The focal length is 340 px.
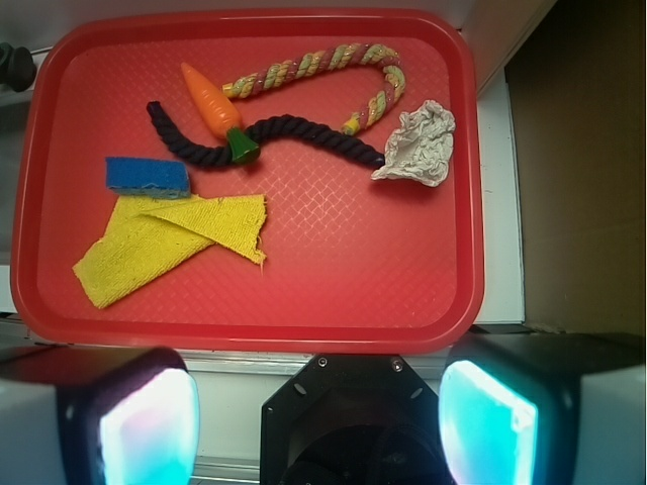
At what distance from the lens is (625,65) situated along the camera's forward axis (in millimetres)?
161

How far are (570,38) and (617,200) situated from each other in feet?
0.385

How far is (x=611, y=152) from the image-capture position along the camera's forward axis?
0.184m

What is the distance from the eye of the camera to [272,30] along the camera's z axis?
0.308 meters

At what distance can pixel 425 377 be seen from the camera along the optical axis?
0.281 m

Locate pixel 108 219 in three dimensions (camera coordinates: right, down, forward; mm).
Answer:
(-182, -25, 299)

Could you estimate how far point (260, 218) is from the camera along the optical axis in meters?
0.289

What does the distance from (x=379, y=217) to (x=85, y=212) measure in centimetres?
27.1

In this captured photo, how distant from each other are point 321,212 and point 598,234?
201 millimetres

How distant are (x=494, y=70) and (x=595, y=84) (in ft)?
0.300

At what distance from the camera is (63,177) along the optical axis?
1.001 ft

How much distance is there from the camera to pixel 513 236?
11.42 inches

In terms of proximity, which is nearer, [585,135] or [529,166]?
[585,135]

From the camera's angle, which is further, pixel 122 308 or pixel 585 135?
pixel 122 308

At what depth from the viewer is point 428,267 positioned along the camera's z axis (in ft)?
0.945

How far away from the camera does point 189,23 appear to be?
304mm

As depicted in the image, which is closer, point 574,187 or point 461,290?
point 574,187

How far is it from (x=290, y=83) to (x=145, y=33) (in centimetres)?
15.5

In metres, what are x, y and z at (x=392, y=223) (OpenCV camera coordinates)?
(0.075, -0.021, 0.292)

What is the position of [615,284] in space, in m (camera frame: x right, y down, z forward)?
(0.189, 0.023, 0.188)

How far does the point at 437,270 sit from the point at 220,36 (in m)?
0.299
